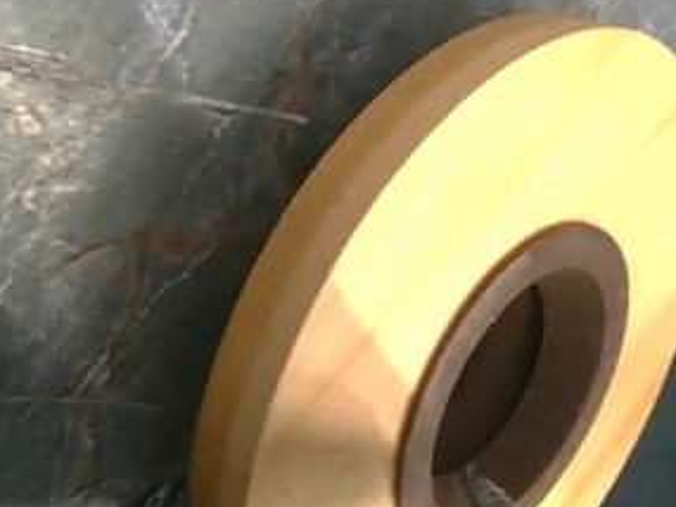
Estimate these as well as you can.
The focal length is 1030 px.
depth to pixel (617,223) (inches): 6.8
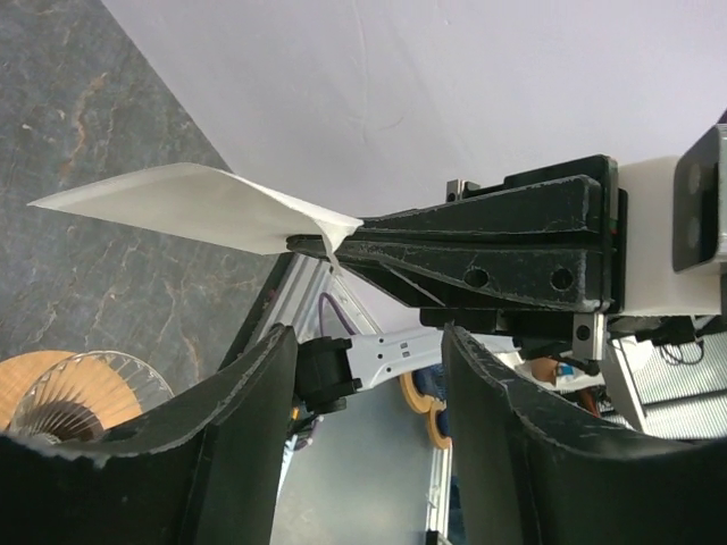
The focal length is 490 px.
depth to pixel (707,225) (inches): 5.9
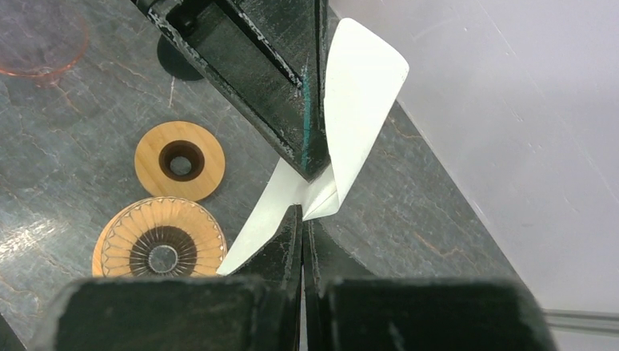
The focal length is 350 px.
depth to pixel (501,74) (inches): 22.1
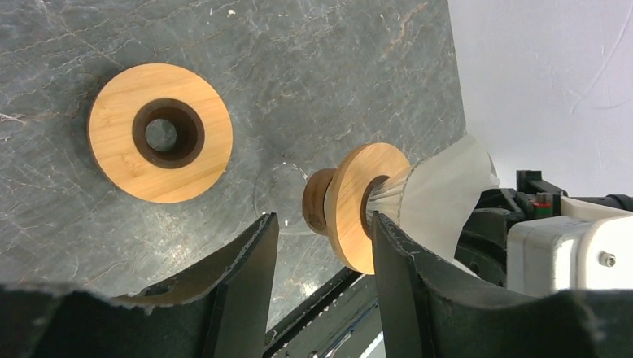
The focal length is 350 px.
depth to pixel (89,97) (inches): 11.3
